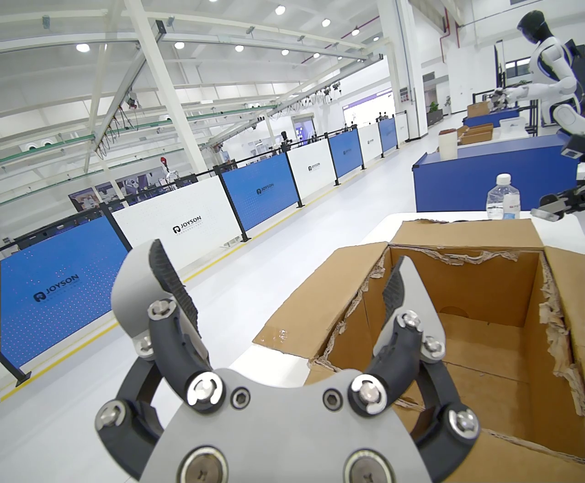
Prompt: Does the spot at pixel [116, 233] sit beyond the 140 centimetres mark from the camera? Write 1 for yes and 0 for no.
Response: 1

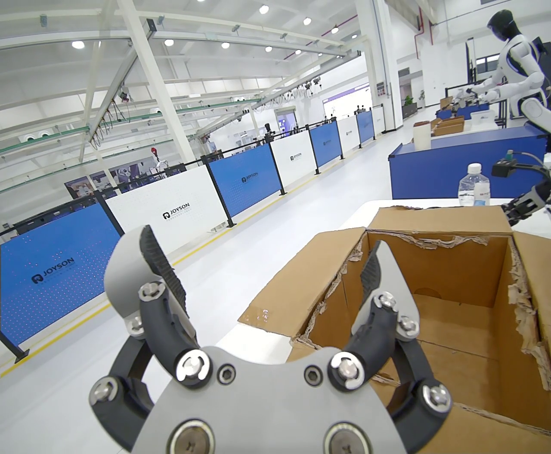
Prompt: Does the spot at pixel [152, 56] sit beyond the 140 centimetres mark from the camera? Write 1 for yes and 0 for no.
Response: 1

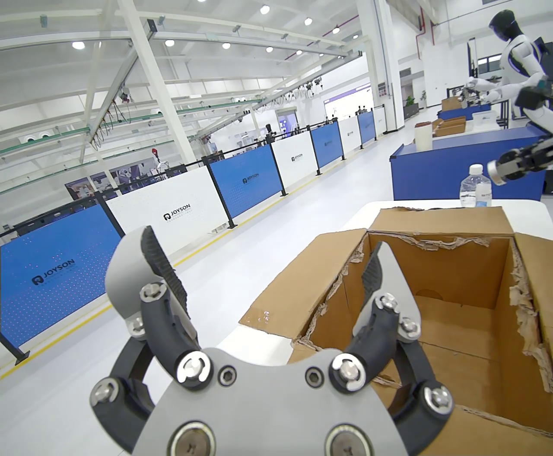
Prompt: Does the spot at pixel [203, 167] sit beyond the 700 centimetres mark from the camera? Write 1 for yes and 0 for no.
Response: 0

